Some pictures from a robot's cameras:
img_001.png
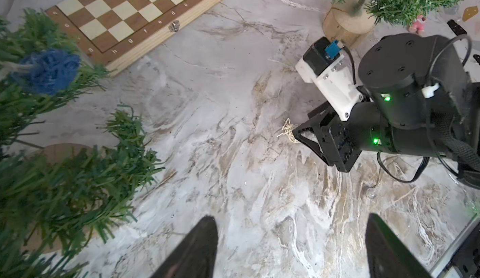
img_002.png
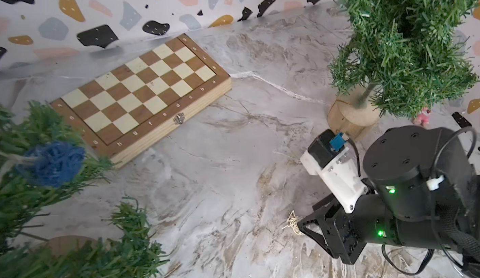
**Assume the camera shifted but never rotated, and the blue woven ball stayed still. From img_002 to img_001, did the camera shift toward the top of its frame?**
no

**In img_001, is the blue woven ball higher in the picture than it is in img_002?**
yes

